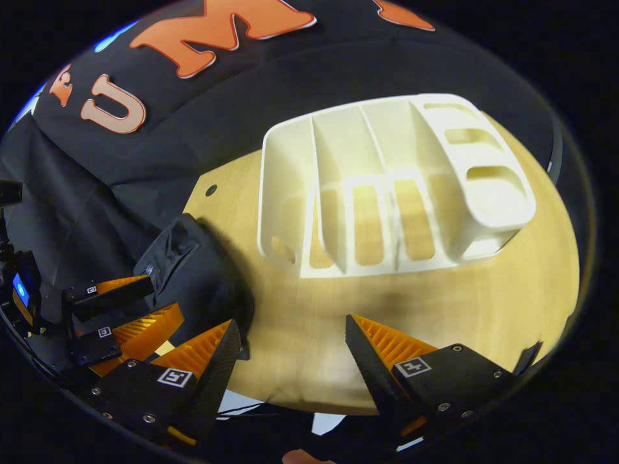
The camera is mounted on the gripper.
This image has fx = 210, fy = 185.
The extra depth of the spot at pixel <247, 294> over the spot at pixel <297, 348> is 9.5 cm.
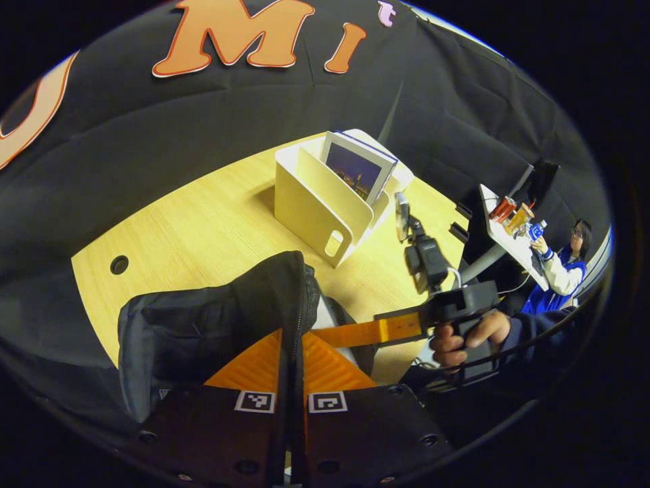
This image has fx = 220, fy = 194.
The extra depth of the spot at pixel <434, 207> over the spot at pixel <234, 255> is 32.2 cm.
